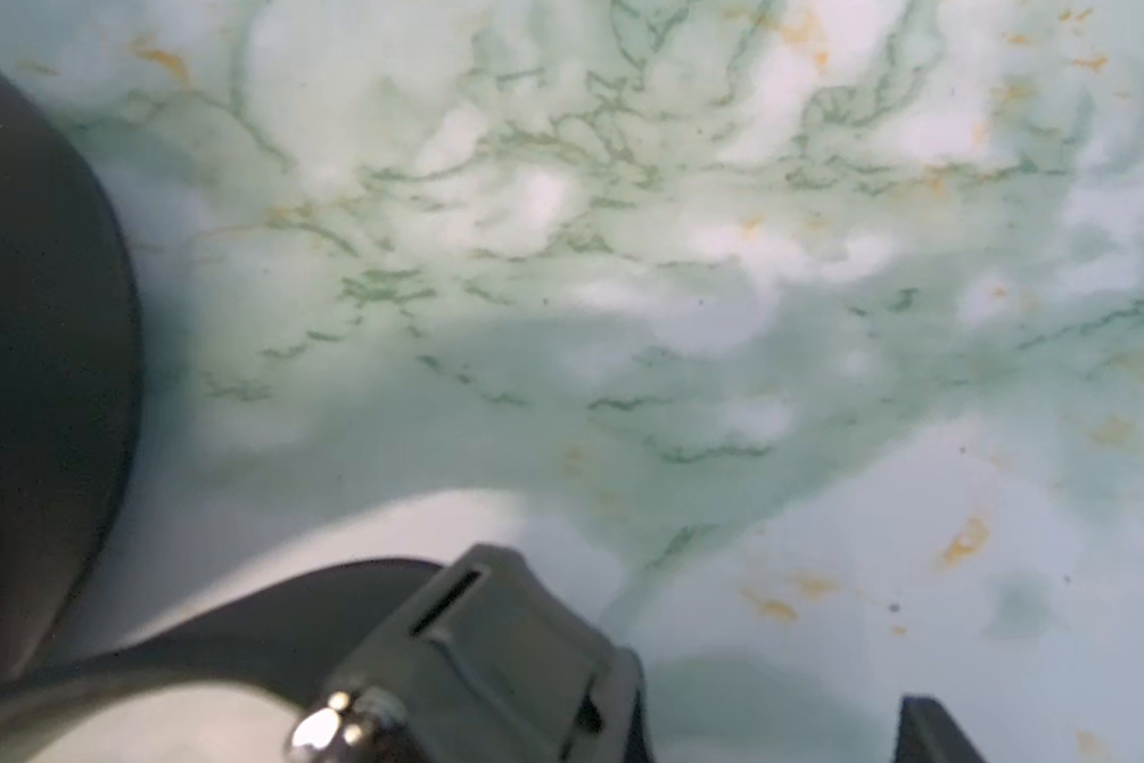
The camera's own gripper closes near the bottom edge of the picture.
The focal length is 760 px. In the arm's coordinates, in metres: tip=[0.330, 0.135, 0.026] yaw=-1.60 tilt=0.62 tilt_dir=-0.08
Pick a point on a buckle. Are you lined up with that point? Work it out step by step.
Buckle: pixel (477, 686)
Where the gripper would land, going straight down: (676, 706)
Error right in the image ≈ -0.019 m
Error up in the image ≈ 0.014 m
Image right, in the arm's axes = (cos(yaw), sin(yaw)) = (cos(-1.60), sin(-1.60)) = (-0.029, -1.000)
Image up, in the arm's axes = (-sin(yaw), cos(yaw)) = (1.000, -0.029)
Move = error right × image right + error up × image up = -0.019 × (-0.029, -1.000) + 0.014 × (1.000, -0.029) = (0.015, 0.019) m
Target = tip + move = (0.330, 0.135) + (0.015, 0.019) = (0.345, 0.154) m
Distance to move = √(0.015² + 0.019²) = 0.024 m
Lined up (within 0.02 m)? 0.024 ≥ 0.02, so no
